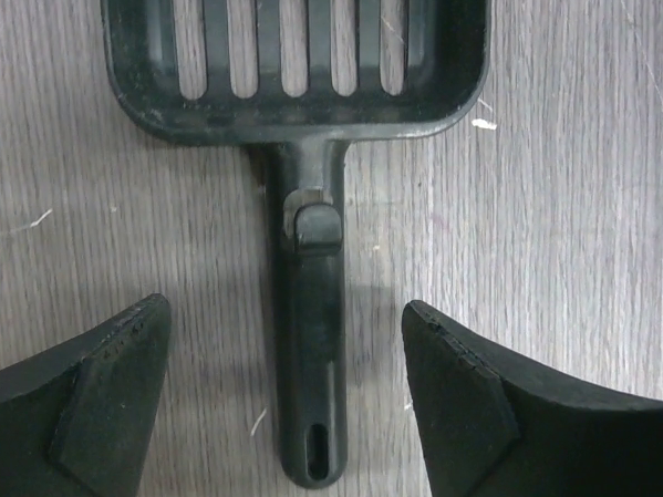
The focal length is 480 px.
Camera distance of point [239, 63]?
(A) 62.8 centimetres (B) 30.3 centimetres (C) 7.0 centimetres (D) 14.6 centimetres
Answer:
(D) 14.6 centimetres
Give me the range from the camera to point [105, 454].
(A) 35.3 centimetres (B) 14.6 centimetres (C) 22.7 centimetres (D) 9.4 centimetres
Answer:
(D) 9.4 centimetres
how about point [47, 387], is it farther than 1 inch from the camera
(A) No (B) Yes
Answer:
(B) Yes
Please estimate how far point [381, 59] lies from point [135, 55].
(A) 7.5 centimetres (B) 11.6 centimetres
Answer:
(A) 7.5 centimetres
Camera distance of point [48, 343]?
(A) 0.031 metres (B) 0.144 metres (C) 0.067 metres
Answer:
(B) 0.144 metres
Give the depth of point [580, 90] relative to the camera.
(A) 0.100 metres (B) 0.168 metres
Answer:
(B) 0.168 metres
